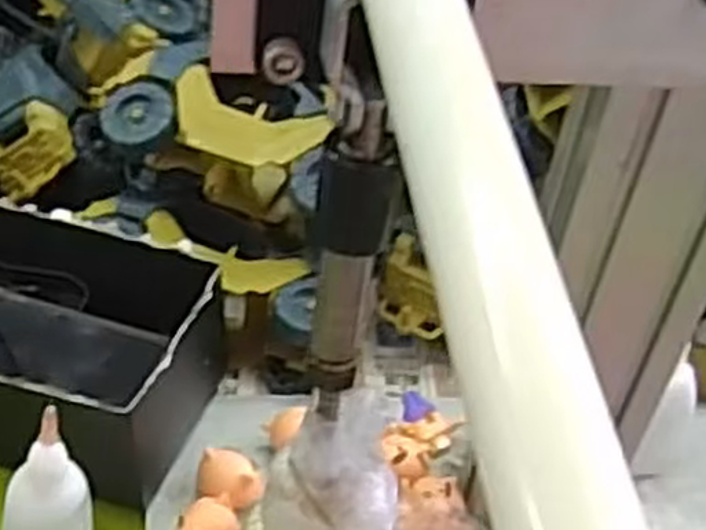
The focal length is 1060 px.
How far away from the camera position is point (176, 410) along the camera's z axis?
49.4cm

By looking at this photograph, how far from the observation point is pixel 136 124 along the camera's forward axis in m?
0.55

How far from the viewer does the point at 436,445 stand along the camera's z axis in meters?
0.51

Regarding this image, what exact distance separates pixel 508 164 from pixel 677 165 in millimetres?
184

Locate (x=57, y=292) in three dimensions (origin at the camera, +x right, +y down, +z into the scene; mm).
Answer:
(-149, 14, 524)

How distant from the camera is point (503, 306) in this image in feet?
0.57

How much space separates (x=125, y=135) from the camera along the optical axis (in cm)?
54.9

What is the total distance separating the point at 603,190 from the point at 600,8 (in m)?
0.07

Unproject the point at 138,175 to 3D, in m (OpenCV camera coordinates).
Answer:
(-0.121, -0.050, 0.597)

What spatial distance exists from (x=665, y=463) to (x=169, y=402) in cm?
24.0

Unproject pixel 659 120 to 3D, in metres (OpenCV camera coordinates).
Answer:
(0.095, -0.044, 0.350)

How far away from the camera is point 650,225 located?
1.237 ft

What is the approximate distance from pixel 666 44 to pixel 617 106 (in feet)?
0.10

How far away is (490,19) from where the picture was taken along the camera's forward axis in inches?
11.84

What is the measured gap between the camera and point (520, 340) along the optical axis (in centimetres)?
16.7

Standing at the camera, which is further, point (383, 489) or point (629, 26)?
point (383, 489)

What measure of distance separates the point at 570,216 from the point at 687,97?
0.174 ft

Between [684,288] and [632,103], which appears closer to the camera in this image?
[632,103]

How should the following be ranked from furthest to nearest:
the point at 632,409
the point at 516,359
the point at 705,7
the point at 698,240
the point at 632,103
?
the point at 632,409
the point at 698,240
the point at 632,103
the point at 705,7
the point at 516,359

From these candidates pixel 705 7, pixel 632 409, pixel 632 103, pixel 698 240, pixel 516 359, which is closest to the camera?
pixel 516 359

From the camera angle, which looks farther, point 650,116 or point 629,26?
point 650,116

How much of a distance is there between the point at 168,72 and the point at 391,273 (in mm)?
160

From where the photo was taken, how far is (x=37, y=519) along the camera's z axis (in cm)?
40.7
